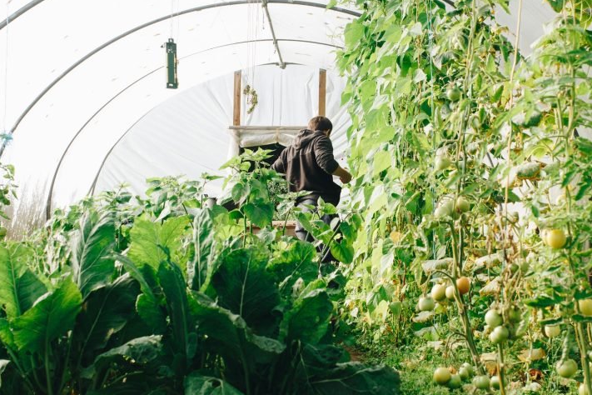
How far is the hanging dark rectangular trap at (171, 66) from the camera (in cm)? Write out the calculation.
Endpoints: (170, 38), (172, 89)
Actual size ≈ 34.2 cm
Apparent size = √((172 − 170)² + (89 − 38)²) = 51 px
Focal length ≈ 670 px
Distance = focal length × actual size / apparent size = 670 × 34.2 / 51 = 449.3 cm
